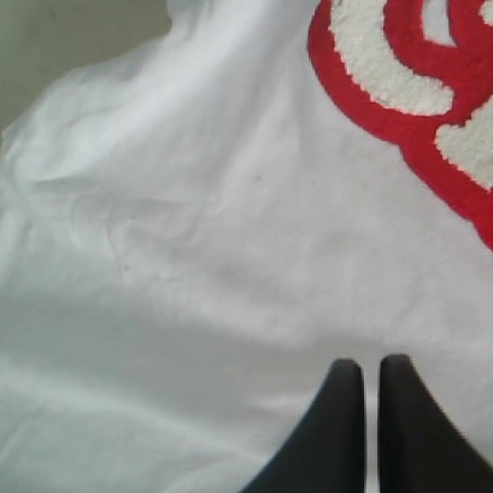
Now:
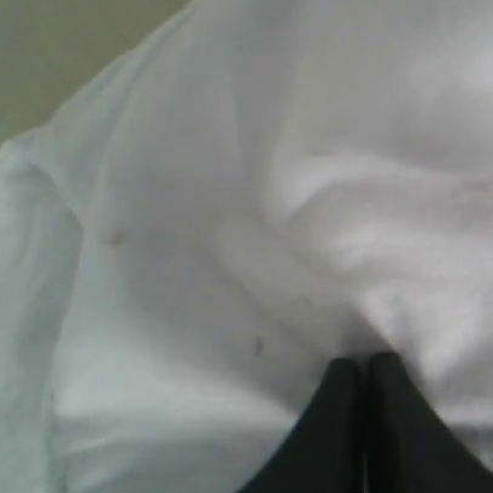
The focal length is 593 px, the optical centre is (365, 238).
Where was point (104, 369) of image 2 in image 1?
[213, 126]
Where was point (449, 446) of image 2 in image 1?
on the gripper
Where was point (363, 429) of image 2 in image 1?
on the gripper
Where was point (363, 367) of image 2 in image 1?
on the gripper
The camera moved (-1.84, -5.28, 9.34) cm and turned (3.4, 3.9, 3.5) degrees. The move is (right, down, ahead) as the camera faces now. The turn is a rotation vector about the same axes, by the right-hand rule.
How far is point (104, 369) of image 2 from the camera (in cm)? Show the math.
In image 1: (213, 126)
Lens distortion: small
Corrected for the turn = (213, 126) rotated by (-3.4, -3.9, -3.5) degrees = (165, 171)
Shift in y = 171 - 369 = -198 px
Pixels from centre = 171 - 238 = -67 px
Depth = (focal length * move down - pixels from centre * move ahead) / shift = (593 * (-5.28) - (-67) * 9.34) / (-198) = (-3131.04 - (-625.78)) / (-198) = -2505.26 / (-198) = 12.7 cm
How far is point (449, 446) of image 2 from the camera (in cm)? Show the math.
In image 1: it moves with the camera, so can't triangulate
Depth ~ 8.3 cm
